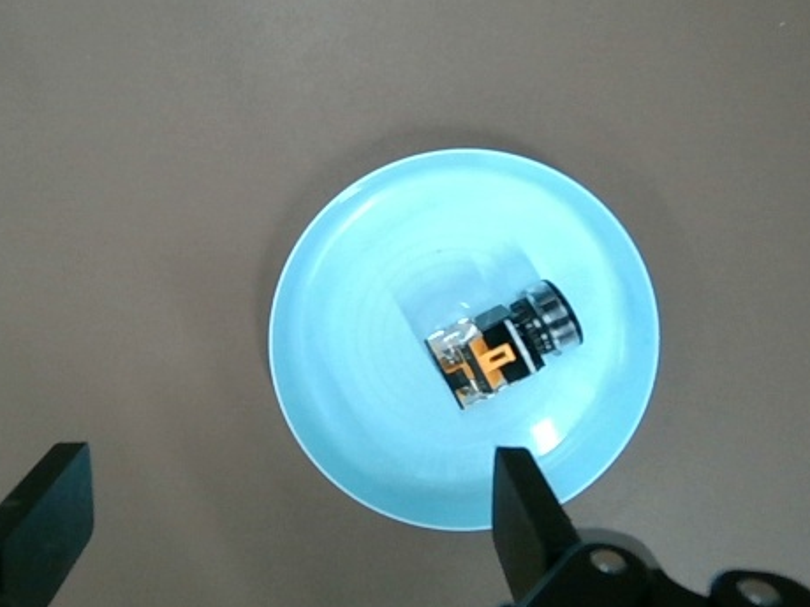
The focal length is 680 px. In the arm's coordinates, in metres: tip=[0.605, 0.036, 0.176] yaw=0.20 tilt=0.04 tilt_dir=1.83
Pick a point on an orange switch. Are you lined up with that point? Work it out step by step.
Orange switch: at (506, 343)
Spot straight below the gripper: (316, 335)
Gap right in the image ≈ 0.088 m
Gap up in the image ≈ 0.001 m
Image right, in the arm's axes = (cos(yaw), sin(yaw)) = (cos(0.20), sin(0.20)) = (0.980, 0.199)
Image up, in the arm's axes = (-sin(yaw), cos(yaw)) = (-0.199, 0.980)
Move = gap right × image right + gap up × image up = 0.088 × (0.980, 0.199) + 0.001 × (-0.199, 0.980) = (0.086, 0.018) m
Goal = tip + move = (0.605, 0.036) + (0.086, 0.018) = (0.691, 0.054) m
Distance to move = √(0.086² + 0.018²) = 0.088 m
Lined up (within 0.02 m)? 0.088 ≥ 0.02, so no
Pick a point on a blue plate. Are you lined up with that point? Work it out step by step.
Blue plate: at (349, 361)
Spot straight below the gripper: (316, 335)
Gap right in the image ≈ 0.016 m
Gap up in the image ≈ -0.015 m
Image right, in the arm's axes = (cos(yaw), sin(yaw)) = (cos(0.20), sin(0.20)) = (0.980, 0.199)
Image up, in the arm's axes = (-sin(yaw), cos(yaw)) = (-0.199, 0.980)
Move = gap right × image right + gap up × image up = 0.016 × (0.980, 0.199) + (-0.015) × (-0.199, 0.980) = (0.019, -0.012) m
Goal = tip + move = (0.605, 0.036) + (0.019, -0.012) = (0.624, 0.024) m
Distance to move = √(0.019² + (-0.012)²) = 0.022 m
Lined up (within 0.02 m)? 0.022 ≥ 0.02, so no
